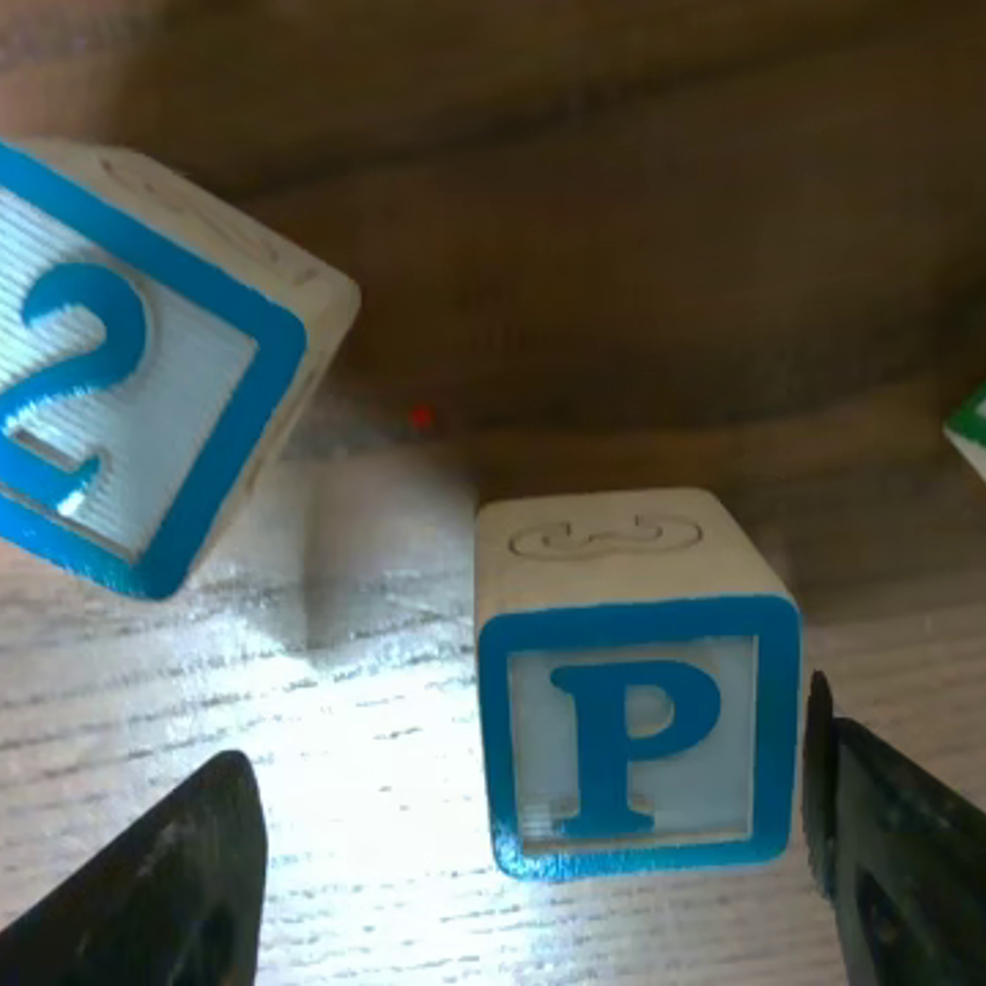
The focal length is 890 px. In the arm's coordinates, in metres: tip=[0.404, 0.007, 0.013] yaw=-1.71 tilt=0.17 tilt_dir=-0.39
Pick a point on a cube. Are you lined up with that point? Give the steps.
Cube: pixel (636, 612)
Going straight down, the gripper lands at: (513, 815)
Offset right in the image ≈ 0.010 m
Offset up in the image ≈ 0.028 m
Image right, in the arm's axes = (cos(yaw), sin(yaw)) = (cos(-1.71), sin(-1.71)) = (-0.139, -0.990)
Image up, in the arm's axes = (-sin(yaw), cos(yaw)) = (0.990, -0.139)
Move = offset right × image right + offset up × image up = 0.010 × (-0.139, -0.990) + 0.028 × (0.990, -0.139) = (0.026, -0.014) m
Goal = tip + move = (0.404, 0.007) + (0.026, -0.014) = (0.430, -0.007) m
Length of the move = √(0.026² + (-0.014)²) = 0.030 m
Lined up (within 0.02 m)? 0.030 ≥ 0.02, so no
